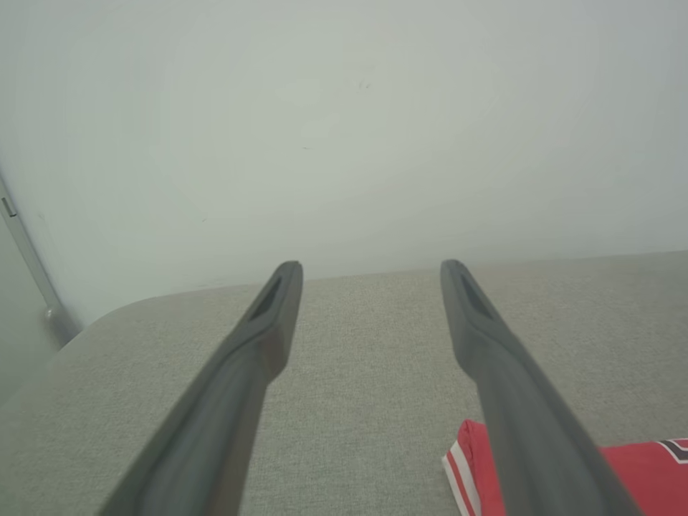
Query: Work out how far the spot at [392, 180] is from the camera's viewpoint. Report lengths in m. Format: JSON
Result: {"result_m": 0.645}
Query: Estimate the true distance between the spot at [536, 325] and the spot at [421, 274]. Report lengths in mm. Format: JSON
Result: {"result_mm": 175}
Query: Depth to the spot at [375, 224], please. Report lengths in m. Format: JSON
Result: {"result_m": 0.683}
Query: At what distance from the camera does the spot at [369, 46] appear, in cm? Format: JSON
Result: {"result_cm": 55.7}
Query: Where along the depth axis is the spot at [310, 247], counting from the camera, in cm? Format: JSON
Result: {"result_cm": 71.0}
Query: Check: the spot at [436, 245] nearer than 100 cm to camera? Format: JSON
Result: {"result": true}
